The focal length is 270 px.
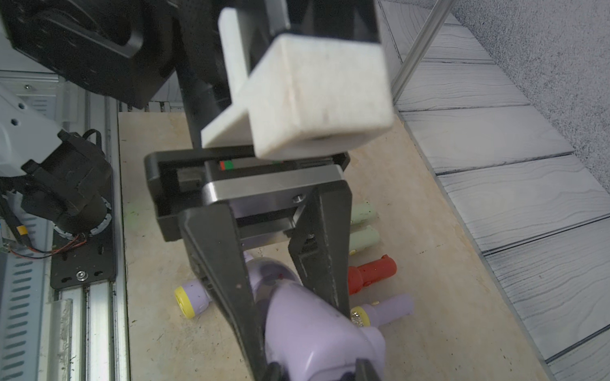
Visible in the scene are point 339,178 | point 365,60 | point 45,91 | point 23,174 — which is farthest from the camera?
point 45,91

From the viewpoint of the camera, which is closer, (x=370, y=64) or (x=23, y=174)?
(x=370, y=64)

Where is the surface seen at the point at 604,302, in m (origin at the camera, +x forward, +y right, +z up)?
(0.437, 0.535, -0.185)

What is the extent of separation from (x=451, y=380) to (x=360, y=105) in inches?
21.62

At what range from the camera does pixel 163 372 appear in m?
0.358

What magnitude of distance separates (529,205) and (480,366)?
32.3 centimetres

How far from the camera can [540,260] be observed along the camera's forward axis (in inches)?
20.60

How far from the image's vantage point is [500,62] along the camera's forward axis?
1.949 feet

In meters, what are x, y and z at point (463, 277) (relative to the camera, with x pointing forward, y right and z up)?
(0.557, 0.345, -0.176)

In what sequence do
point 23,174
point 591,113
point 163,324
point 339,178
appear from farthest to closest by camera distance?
1. point 591,113
2. point 163,324
3. point 23,174
4. point 339,178

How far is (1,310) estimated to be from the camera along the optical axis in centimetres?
35.6

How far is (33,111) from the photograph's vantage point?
30.4cm

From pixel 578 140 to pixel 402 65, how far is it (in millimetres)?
429

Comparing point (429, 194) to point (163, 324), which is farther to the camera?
point (429, 194)

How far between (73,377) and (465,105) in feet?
2.829

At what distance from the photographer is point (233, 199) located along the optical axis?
12.4 cm

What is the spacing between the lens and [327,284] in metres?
0.137

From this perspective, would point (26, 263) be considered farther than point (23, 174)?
Yes

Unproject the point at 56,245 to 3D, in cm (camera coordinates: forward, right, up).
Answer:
(40.3, -35.1, -7.5)

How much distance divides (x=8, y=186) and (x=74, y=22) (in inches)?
10.99

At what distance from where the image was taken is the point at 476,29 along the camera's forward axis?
0.629 metres

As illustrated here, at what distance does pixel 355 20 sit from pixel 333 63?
0.040ft

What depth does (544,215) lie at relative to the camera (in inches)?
20.53
